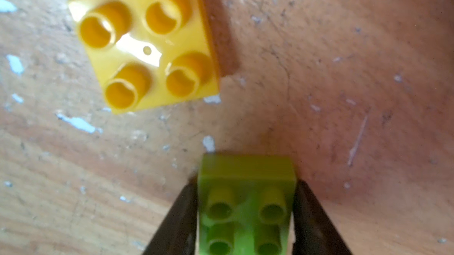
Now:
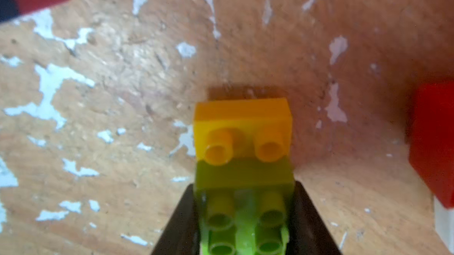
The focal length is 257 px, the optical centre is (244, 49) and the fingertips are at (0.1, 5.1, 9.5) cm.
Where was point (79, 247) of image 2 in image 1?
[3, 134]
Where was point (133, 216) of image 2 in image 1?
[72, 83]
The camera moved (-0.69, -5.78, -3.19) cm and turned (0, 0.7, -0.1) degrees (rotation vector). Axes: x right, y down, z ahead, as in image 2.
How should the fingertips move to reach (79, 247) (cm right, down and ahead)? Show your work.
Same point in image 1: (3, 134)
Lens distortion: small
With the camera's turn undone = (3, 134) rotated by (0, -0.7, 0.1) degrees = (-3, 135)
Parallax in y = 135 - 247 = -112 px
Pixels from centre = 135 - 49 = 86 px
Depth = (focal length * move down - pixels from centre * move ahead) / parallax = (257 * (-5.78) - 86 * (-3.19)) / (-112) = (-1485.46 - (-274.34)) / (-112) = -1211.12 / (-112) = 10.8 cm
Right of the camera: about -6.9 cm
Down from the camera: about 7.7 cm
Offset = (right, down, depth) - fingertips = (-6.9, 7.7, 10.8) - (0.1, 5.1, 9.5) = (-7.0, 2.6, 1.3) cm
Is that point where the fingertips would close? no
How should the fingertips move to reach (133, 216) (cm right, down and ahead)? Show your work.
Same point in image 1: (72, 83)
Lens distortion: small
With the camera's turn undone = (72, 83) rotated by (0, -0.7, 0.1) degrees = (67, 83)
Parallax in y = 83 - 216 = -133 px
Pixels from centre = 83 - 49 = 34 px
Depth = (focal length * move down - pixels from centre * move ahead) / parallax = (257 * (-5.78) - 34 * (-3.19)) / (-133) = (-1485.46 - (-108.46)) / (-133) = -1377 / (-133) = 10.4 cm
Right of the camera: about -4.5 cm
Down from the camera: about 6.3 cm
Offset = (right, down, depth) - fingertips = (-4.5, 6.3, 10.4) - (0.1, 5.1, 9.5) = (-4.6, 1.2, 0.9) cm
Is that point where the fingertips would close? maybe
